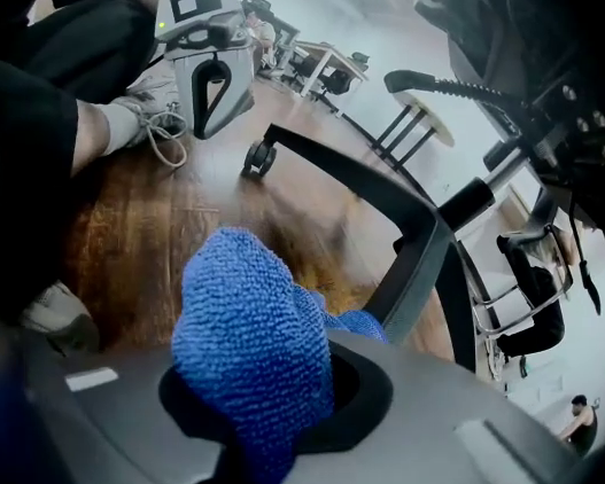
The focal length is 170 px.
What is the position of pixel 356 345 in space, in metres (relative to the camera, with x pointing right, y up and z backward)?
(0.026, -0.049, -0.074)

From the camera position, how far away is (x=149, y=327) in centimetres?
10.9

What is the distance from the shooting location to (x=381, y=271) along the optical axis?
0.38m

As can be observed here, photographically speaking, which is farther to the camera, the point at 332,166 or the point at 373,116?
the point at 373,116

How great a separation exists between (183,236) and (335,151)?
0.828 ft

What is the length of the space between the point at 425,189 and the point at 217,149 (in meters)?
2.67

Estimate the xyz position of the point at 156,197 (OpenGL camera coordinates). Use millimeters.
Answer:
(-188, 58, -175)

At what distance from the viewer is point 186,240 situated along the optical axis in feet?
0.57

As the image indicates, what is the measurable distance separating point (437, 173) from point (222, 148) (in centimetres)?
272.4

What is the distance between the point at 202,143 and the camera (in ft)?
0.94

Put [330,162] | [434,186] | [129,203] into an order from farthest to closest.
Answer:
[434,186] → [330,162] → [129,203]

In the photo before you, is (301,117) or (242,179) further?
(301,117)

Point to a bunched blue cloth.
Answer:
(254, 341)

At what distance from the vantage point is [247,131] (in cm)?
42.4

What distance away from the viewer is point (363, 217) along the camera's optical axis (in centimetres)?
48.9

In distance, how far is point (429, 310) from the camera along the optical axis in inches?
16.77

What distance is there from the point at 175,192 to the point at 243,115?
47.3 centimetres

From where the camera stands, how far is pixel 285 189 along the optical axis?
34.7 cm
